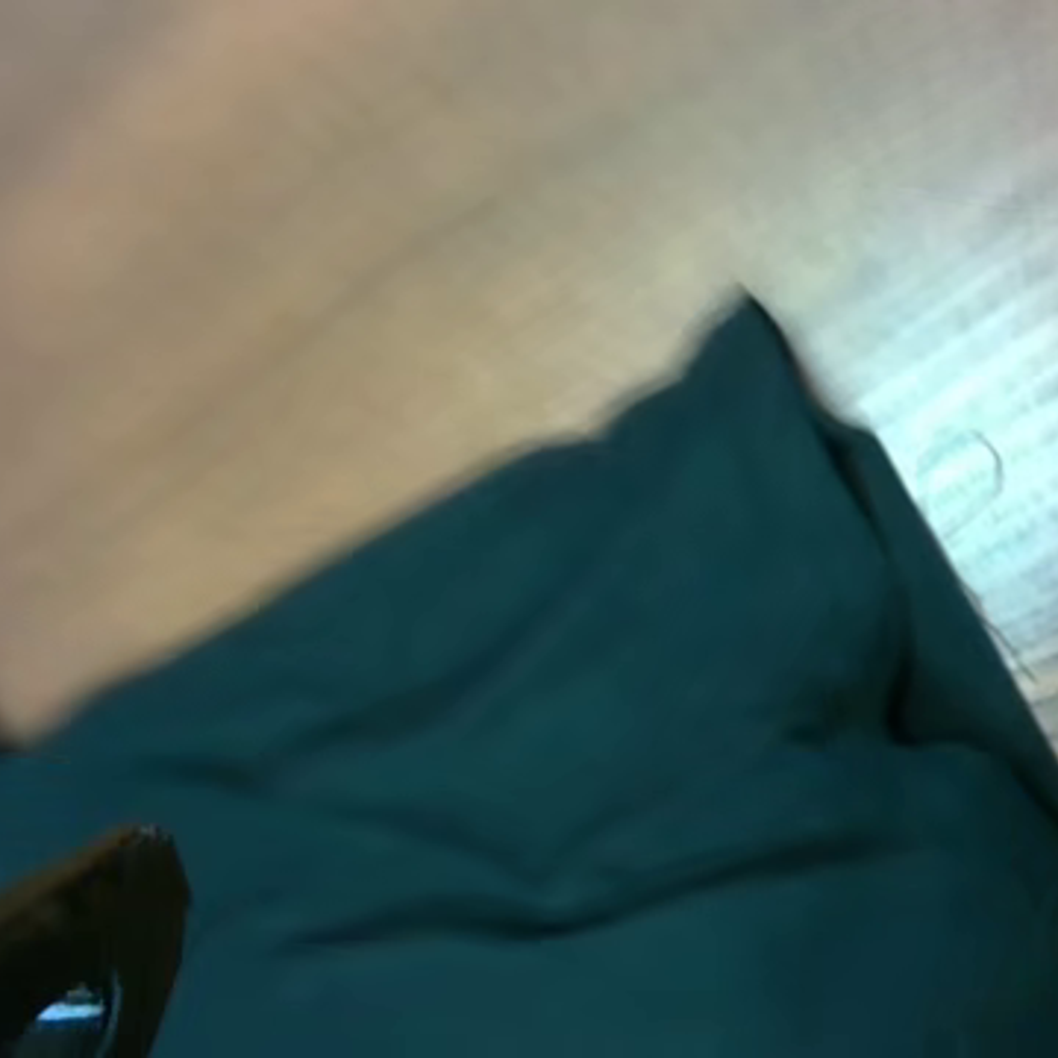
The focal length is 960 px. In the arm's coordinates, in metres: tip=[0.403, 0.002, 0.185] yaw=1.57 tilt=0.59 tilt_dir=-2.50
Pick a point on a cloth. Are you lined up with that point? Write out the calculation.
Cloth: at (606, 792)
Spot straight below the gripper: (879, 668)
Offset right in the picture ≈ -0.086 m
Offset up in the picture ≈ -0.044 m
Picture right, in the arm's axes = (cos(yaw), sin(yaw)) = (cos(1.57), sin(1.57)) = (0.001, 1.000)
Picture up, in the arm's axes = (-sin(yaw), cos(yaw)) = (-1.000, 0.001)
Move = offset right × picture right + offset up × picture up = -0.086 × (0.001, 1.000) + (-0.044) × (-1.000, 0.001) = (0.044, -0.086) m
New position = tip + move = (0.403, 0.002) + (0.044, -0.086) = (0.447, -0.084) m
Length of the move = √(0.044² + (-0.086)²) = 0.097 m
Lined up (within 0.02 m)? 0.097 ≥ 0.02, so no
